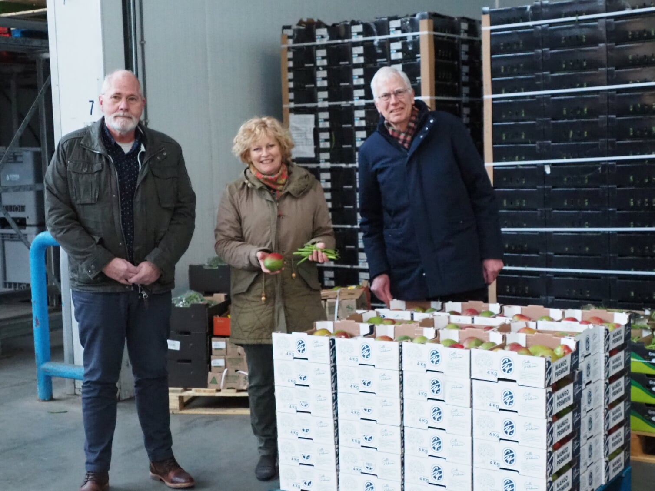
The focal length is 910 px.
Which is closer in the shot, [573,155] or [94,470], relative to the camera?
[94,470]

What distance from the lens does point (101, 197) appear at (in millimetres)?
4452

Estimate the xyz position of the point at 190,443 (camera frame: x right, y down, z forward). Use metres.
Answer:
(-0.85, 1.23, 5.64)

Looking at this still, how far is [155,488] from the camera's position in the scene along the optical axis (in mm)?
4878

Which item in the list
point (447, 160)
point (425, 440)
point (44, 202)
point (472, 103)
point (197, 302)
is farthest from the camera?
point (44, 202)

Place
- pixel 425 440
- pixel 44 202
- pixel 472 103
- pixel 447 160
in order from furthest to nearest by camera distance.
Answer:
pixel 44 202
pixel 472 103
pixel 447 160
pixel 425 440

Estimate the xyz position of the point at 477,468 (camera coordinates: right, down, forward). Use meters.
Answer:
(0.55, 0.81, 3.32)

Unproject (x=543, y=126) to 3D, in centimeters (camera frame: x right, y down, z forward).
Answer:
(162, -89, 679)

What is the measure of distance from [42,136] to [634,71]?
22.6 ft

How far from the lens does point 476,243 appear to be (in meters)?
4.66

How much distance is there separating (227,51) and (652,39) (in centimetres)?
337

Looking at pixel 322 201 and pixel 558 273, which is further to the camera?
pixel 558 273

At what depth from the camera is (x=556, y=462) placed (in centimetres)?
330

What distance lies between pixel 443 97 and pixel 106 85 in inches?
147

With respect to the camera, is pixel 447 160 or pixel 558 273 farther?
pixel 558 273

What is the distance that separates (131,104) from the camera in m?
4.46

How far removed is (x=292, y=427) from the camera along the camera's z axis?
12.0 ft

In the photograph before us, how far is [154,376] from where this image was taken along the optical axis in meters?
4.70

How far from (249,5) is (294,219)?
3.80m

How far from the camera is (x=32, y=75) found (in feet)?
44.4

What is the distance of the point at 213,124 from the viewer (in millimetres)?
7432

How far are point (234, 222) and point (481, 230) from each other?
4.22 ft

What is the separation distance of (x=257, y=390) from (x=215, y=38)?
3.72 m
